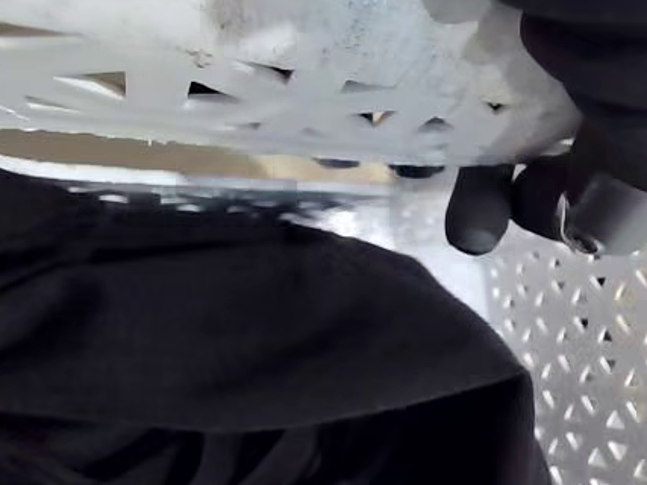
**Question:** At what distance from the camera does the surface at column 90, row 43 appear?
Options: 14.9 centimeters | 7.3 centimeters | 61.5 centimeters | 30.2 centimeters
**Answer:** 7.3 centimeters

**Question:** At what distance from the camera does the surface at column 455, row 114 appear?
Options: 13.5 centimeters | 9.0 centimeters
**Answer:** 9.0 centimeters

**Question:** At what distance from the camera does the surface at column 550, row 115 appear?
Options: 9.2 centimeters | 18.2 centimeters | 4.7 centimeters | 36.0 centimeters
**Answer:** 9.2 centimeters

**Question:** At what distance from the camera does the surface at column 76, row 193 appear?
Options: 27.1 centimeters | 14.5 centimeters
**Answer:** 14.5 centimeters

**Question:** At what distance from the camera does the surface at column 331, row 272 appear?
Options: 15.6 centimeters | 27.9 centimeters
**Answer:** 15.6 centimeters

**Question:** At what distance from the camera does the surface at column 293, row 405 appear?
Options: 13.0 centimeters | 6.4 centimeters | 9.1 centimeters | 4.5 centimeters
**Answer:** 13.0 centimeters

